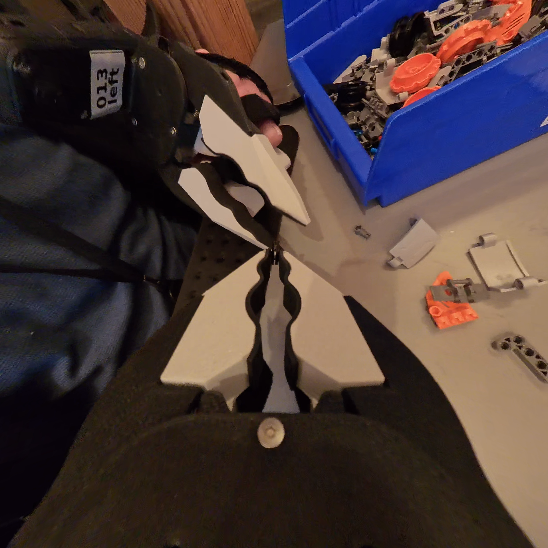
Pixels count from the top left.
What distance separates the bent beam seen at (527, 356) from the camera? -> 0.145 m
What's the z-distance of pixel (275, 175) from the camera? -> 0.149 m
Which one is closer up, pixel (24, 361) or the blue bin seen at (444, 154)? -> the blue bin seen at (444, 154)
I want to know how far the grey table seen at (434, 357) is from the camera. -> 0.164 m
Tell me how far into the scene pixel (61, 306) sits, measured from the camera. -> 0.211 m
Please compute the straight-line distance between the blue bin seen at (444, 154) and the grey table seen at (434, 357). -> 0.145 m
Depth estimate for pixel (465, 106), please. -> 0.127 m
